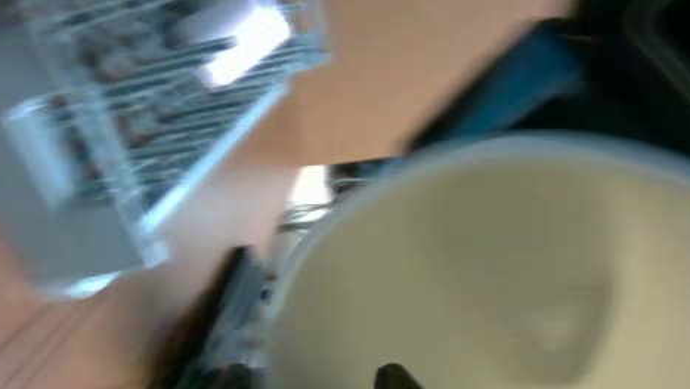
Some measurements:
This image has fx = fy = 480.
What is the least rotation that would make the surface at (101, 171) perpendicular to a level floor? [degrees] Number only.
8
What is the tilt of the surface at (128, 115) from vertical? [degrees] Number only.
84
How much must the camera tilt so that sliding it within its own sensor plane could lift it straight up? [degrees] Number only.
14
